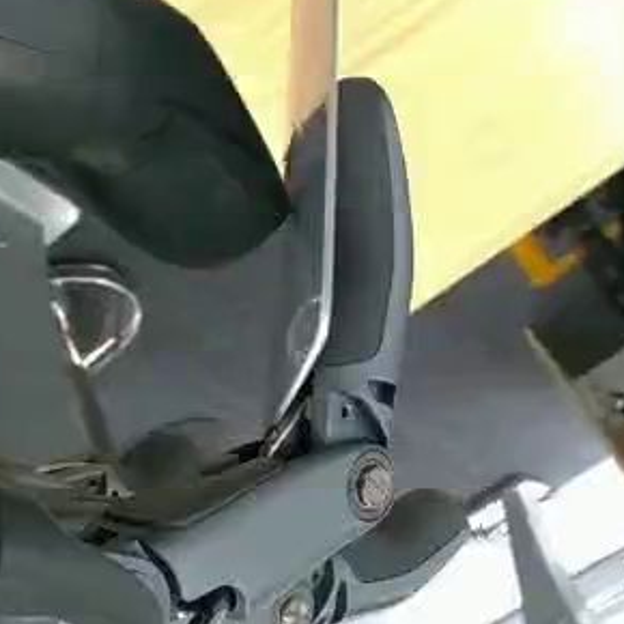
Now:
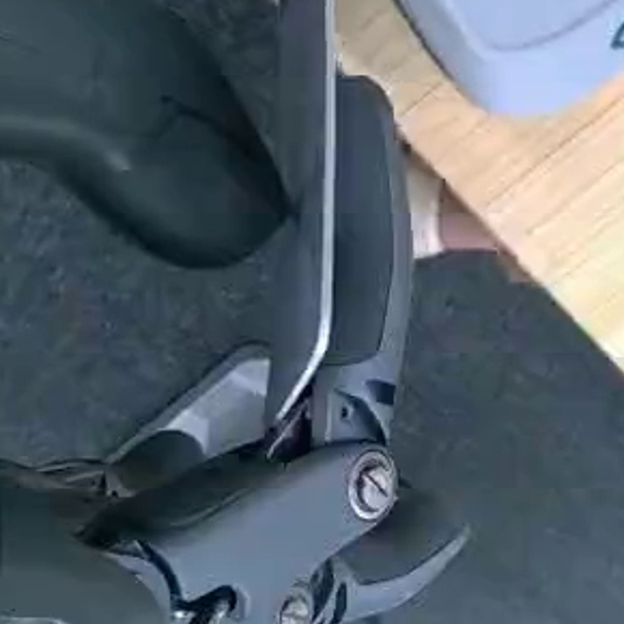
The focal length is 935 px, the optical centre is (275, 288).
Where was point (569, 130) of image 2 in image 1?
out of view
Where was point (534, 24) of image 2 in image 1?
out of view
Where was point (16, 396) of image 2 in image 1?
out of view
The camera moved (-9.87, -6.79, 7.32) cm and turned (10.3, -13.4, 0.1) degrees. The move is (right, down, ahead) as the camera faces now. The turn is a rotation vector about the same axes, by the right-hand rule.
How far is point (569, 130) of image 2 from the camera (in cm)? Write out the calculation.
Match in image 1: out of view, so can't triangulate
Depth by eye ≈ 21.0 cm
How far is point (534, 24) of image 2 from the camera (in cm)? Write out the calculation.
Match in image 1: out of view, so can't triangulate
Depth by eye ≈ 15.5 cm
